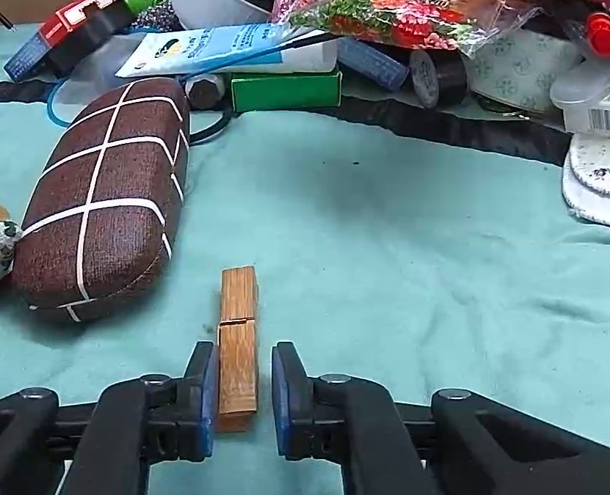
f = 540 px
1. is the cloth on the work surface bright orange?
No, the cloth is a pale green-teal color.
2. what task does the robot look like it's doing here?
Picking up a wooden block
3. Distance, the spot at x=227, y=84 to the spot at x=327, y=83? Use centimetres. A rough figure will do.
Approx. 6 cm.
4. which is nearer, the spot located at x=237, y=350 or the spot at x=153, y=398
The spot at x=153, y=398.
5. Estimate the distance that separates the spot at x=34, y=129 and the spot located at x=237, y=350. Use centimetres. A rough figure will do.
Approx. 25 cm.
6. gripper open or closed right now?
The gripper is open, with a gap between its jaws.
